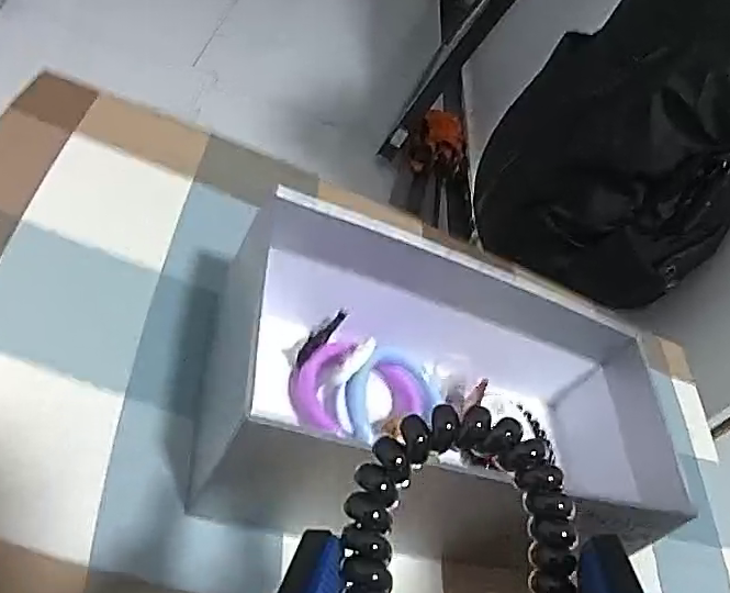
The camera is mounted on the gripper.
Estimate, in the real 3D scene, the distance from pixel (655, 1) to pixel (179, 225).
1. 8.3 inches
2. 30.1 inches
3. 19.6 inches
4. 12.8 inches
3. 19.6 inches

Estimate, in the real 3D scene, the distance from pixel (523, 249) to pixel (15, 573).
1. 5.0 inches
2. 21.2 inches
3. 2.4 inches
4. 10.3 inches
2. 21.2 inches

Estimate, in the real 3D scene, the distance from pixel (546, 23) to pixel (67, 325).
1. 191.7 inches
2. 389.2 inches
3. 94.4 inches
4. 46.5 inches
4. 46.5 inches

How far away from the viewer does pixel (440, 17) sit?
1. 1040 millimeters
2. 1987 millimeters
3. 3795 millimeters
2. 1987 millimeters

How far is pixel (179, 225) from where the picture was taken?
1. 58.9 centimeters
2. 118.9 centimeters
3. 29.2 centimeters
3. 29.2 centimeters

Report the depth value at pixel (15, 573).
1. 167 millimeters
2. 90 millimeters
1. 167 millimeters

